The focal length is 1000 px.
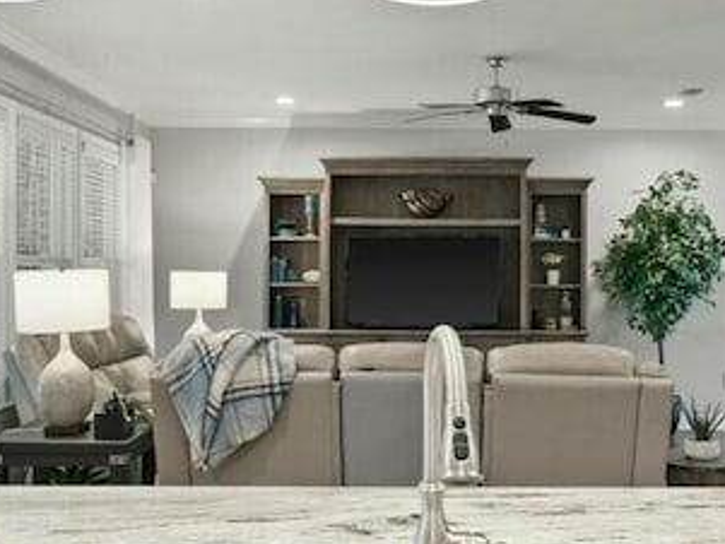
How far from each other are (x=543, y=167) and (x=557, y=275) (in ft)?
2.91

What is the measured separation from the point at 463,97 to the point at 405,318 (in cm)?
179

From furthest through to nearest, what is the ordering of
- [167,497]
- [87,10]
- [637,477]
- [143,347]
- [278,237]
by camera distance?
1. [278,237]
2. [143,347]
3. [87,10]
4. [637,477]
5. [167,497]

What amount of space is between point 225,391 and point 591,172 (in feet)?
16.1

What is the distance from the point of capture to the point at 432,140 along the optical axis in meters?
8.04

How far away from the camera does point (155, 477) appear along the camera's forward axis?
4471mm

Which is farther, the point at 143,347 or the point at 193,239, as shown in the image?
the point at 193,239

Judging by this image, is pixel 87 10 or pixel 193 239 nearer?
pixel 87 10

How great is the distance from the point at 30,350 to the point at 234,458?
1806 mm

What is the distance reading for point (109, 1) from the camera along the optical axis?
185 inches

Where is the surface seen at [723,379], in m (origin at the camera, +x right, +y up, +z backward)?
(2.92, -0.87, -7.90)

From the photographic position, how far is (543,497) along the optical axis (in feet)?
5.79

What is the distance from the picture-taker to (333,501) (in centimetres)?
174

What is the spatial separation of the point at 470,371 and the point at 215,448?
1034 mm

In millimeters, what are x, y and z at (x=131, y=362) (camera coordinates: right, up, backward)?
(-1462, -575, -6468)

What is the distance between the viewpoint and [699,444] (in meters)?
4.92

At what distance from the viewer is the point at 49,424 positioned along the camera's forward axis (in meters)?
4.43

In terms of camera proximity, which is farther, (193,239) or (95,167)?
(193,239)

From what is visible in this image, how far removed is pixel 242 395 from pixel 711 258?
4.74m

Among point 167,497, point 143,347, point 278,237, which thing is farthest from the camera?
point 278,237

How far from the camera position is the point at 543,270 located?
7.94 meters

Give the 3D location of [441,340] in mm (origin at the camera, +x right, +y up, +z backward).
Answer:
(97, -83, -1204)

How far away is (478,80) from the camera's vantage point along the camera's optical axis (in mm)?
6367
